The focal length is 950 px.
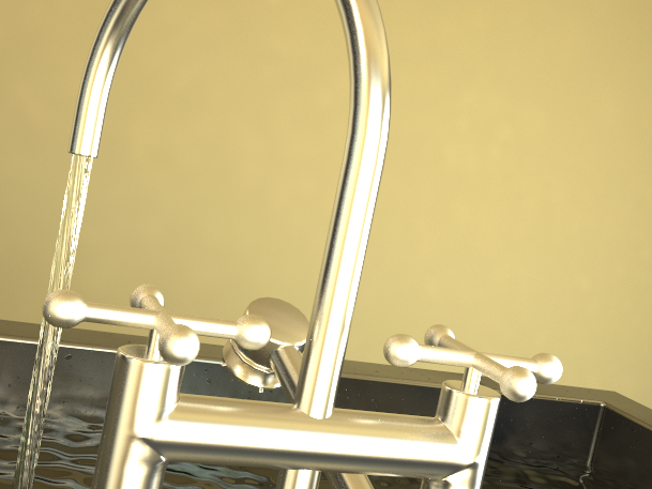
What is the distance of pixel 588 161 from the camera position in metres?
4.37

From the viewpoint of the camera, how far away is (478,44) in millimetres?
4095

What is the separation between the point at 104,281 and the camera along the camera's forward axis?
12.2 feet

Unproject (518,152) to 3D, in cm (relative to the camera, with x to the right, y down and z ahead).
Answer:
(87, -41, 424)

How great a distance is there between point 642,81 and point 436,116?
1.08 meters

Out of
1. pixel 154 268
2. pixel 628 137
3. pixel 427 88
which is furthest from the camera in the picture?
pixel 628 137

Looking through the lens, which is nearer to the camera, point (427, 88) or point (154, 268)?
point (154, 268)

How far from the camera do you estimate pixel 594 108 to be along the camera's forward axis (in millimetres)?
4341

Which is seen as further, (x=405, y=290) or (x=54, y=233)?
(x=405, y=290)

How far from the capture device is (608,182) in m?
4.43

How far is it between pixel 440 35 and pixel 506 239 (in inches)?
38.0

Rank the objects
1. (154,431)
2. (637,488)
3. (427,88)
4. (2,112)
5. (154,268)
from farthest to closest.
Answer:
1. (427,88)
2. (154,268)
3. (2,112)
4. (637,488)
5. (154,431)

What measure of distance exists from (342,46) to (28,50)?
1225 mm

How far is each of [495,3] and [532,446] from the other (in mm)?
2865

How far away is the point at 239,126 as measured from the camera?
3805 mm

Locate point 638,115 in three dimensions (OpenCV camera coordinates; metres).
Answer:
(1.48, -0.61, 4.43)

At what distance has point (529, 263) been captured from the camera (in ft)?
14.3

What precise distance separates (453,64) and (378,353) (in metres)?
1.30

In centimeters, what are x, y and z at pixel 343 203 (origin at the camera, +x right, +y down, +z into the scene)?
(1, -2, 44)

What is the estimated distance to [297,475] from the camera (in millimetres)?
448

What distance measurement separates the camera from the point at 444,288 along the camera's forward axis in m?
4.23

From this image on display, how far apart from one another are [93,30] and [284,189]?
0.97 meters

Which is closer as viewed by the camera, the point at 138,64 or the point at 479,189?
the point at 138,64
